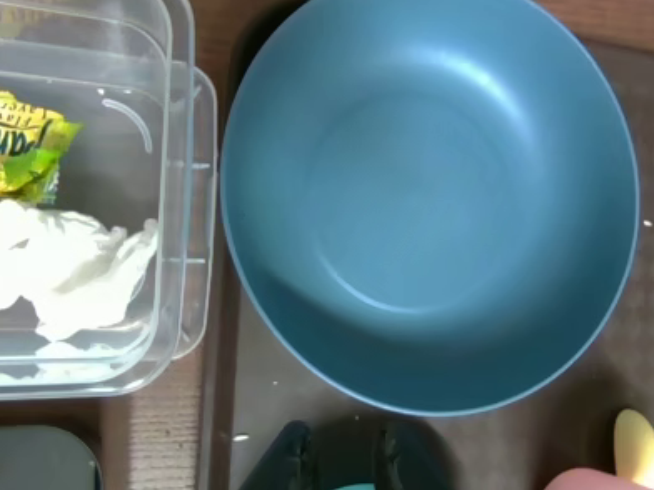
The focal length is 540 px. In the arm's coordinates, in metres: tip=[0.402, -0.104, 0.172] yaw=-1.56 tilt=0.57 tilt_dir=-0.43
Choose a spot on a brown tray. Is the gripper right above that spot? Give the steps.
Brown tray: at (649, 367)
Where the gripper would land: (241, 345)
Gap right in the image ≈ 0.243 m
Gap up in the image ≈ -0.018 m
Image right, in the arm's axes = (cos(yaw), sin(yaw)) = (cos(-1.56), sin(-1.56)) = (0.011, -1.000)
Image up, in the arm's axes = (-sin(yaw), cos(yaw)) = (1.000, 0.011)
Move = gap right * image right + gap up * image up = 0.243 * (0.011, -1.000) + (-0.018) * (1.000, 0.011) = (-0.015, -0.243) m
New position = tip + move = (0.402, -0.104) + (-0.015, -0.243) = (0.387, -0.347) m
Distance to move = sqrt((-0.015)^2 + (-0.243)^2) = 0.243 m
Lined up (within 0.02 m)? 0.243 >= 0.02, so no
